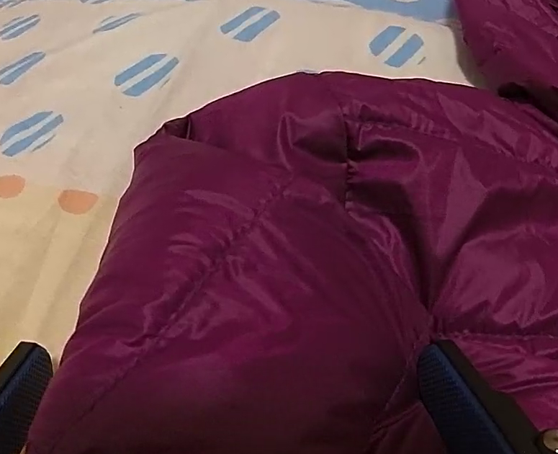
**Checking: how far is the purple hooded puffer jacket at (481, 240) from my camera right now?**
Close to 11.0cm.

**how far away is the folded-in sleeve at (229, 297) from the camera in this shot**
Somewhere near 8.4cm.

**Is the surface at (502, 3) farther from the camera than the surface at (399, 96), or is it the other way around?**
The surface at (502, 3) is further.

